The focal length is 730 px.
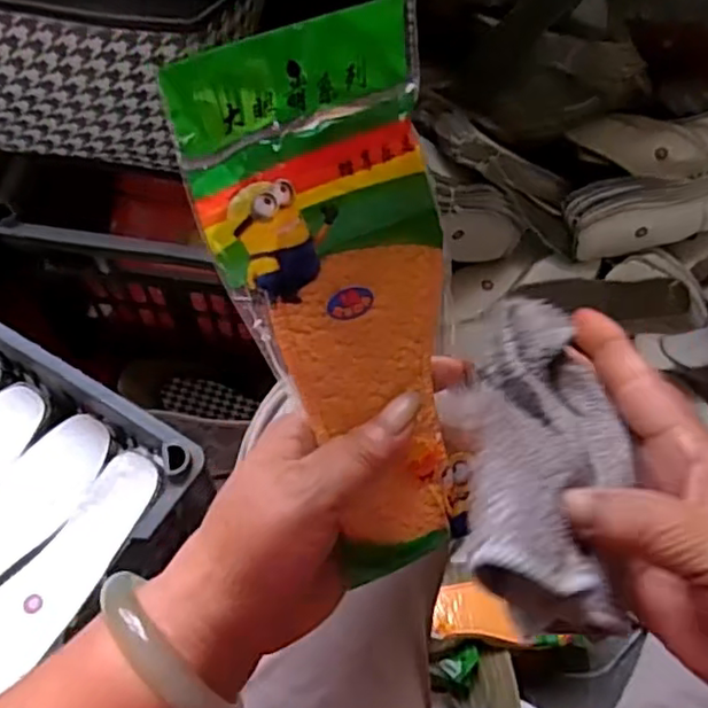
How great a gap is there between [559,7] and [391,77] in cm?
90.7

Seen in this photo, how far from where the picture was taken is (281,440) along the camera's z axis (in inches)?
11.39

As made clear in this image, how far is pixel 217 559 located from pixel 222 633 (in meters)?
0.03

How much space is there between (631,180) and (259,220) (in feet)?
2.65

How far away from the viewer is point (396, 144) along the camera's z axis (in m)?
0.26

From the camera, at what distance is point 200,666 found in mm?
263

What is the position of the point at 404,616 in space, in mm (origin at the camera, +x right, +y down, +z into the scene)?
(29, 149, 414)

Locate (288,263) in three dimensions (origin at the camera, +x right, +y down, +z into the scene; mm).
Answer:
(-23, -32, 263)

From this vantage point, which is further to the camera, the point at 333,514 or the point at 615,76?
the point at 615,76

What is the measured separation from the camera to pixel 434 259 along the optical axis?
0.28 meters

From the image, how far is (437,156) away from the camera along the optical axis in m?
0.90

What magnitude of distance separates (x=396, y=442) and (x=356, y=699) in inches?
7.03

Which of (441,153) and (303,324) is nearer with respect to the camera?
(303,324)

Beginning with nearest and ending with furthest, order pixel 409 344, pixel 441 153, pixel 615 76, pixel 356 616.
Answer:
pixel 409 344, pixel 356 616, pixel 441 153, pixel 615 76

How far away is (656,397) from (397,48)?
0.16 m

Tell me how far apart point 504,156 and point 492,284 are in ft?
0.52

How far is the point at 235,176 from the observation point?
0.25 meters

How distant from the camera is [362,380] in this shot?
0.29 m

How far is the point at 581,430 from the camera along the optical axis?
0.958 ft

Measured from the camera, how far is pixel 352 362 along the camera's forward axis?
28.3cm

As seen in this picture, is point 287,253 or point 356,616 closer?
point 287,253

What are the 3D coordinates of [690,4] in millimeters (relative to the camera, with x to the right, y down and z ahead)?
(498, -518, 1099)

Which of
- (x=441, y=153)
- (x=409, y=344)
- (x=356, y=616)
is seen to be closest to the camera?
(x=409, y=344)
